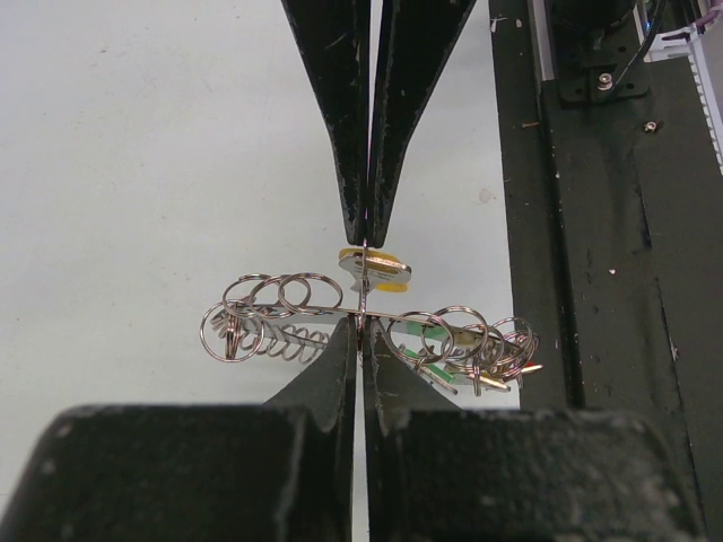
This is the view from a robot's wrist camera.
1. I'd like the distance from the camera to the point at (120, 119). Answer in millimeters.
497 millimeters.
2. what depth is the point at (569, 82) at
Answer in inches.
15.1 inches.
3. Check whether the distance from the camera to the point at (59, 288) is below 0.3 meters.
No.
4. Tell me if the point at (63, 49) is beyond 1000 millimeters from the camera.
No.
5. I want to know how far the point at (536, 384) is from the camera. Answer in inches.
12.7 inches.
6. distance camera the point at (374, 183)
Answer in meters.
0.126 meters.
